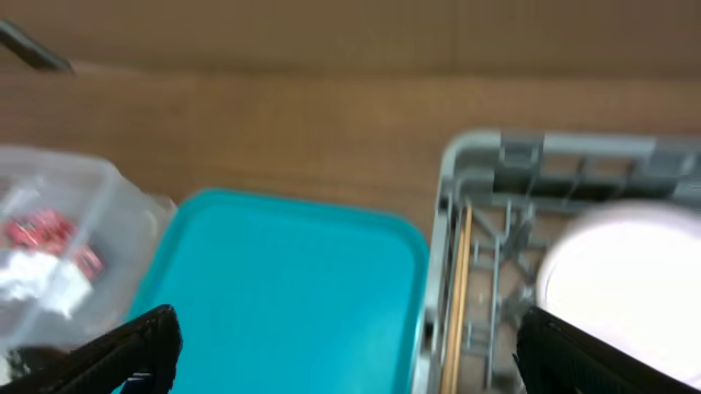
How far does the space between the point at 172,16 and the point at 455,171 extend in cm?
45.4

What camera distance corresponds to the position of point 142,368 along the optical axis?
79 millimetres

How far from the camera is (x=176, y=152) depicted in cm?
50.3

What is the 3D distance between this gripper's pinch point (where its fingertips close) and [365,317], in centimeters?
25.1

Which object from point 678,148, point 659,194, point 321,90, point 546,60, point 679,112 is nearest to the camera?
point 678,148

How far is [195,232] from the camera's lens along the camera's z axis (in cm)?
42.4

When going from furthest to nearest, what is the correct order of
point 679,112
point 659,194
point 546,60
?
1. point 546,60
2. point 679,112
3. point 659,194

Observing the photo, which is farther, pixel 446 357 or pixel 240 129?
pixel 240 129

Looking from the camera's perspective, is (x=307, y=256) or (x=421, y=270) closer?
(x=421, y=270)

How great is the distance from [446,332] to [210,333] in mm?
237

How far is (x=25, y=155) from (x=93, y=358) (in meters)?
0.484

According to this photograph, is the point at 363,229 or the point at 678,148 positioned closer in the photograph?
the point at 678,148

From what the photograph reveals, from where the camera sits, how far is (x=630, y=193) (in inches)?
11.08

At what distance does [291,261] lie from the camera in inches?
14.86

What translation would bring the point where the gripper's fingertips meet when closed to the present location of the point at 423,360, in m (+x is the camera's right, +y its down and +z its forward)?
(0.046, 0.066, 0.120)

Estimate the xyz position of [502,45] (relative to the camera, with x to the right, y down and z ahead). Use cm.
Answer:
(17.5, -16.9, 39.9)

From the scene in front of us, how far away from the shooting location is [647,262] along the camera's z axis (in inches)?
7.75

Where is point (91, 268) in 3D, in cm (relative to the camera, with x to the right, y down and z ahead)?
(-30.5, 8.8, 41.9)

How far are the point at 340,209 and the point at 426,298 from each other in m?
0.167

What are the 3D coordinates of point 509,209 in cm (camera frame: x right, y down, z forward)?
(15.0, 1.3, 32.7)

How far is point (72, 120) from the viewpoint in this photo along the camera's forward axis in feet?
1.991

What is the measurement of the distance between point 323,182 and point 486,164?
0.189m

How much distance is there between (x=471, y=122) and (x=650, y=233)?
0.762 feet

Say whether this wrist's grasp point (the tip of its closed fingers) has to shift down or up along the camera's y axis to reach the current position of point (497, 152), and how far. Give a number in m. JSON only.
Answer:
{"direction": "up", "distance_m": 0.068}

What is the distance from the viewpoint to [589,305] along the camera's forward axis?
0.685 feet

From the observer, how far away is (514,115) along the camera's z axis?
1.295 ft

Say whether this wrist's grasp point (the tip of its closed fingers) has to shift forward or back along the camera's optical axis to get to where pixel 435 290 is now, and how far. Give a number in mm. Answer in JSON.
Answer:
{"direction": "forward", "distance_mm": 137}
